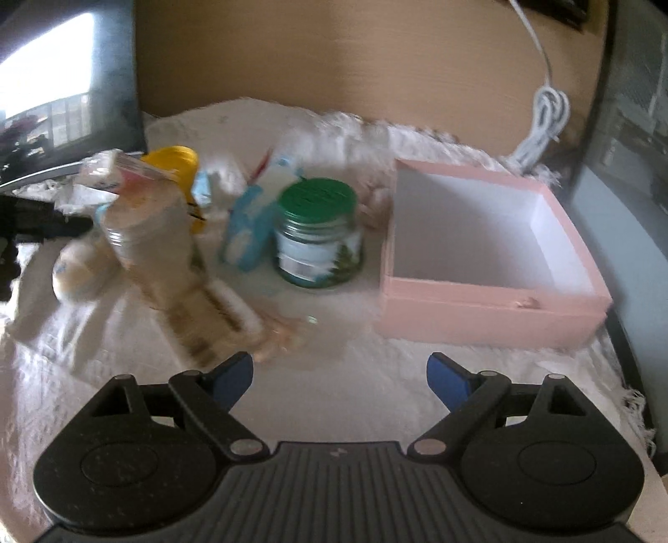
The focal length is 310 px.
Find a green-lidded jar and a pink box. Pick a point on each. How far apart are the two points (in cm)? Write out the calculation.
Green-lidded jar: at (318, 234), depth ≈ 23.1 cm
Pink box: at (485, 261), depth ≈ 31.0 cm
Gap in the image plane ≈ 17.4 cm
Depth gap = 31.0 − 23.1 = 7.9 cm
Total distance = √(gap in the image plane² + depth gap²) = √(17.4² + 7.9²) = 19.1 cm
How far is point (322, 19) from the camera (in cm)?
27.9
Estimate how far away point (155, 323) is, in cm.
21.6
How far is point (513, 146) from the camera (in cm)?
36.0
